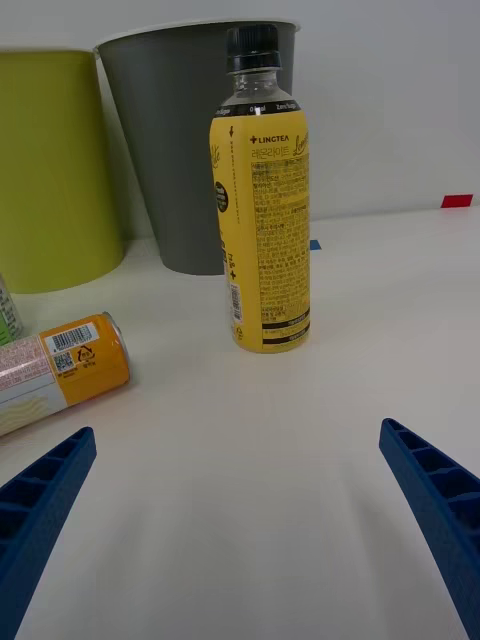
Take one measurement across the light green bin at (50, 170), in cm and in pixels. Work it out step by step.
Real span ≈ 23.1 cm
Opposite edges: (63, 50), (63, 288)
Span in pixels = 288 - 50 = 238 px
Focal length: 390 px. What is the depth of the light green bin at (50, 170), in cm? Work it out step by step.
Depth = focal length × real span / span in pixels = 390 × 23.1 / 238 = 37.9 cm
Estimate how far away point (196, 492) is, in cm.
19.9
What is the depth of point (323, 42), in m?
0.47
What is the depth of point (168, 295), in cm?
40.5
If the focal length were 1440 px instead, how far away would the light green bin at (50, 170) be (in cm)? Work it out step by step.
Depth = focal length × real span / span in pixels = 1440 × 23.1 / 238 = 139.8 cm
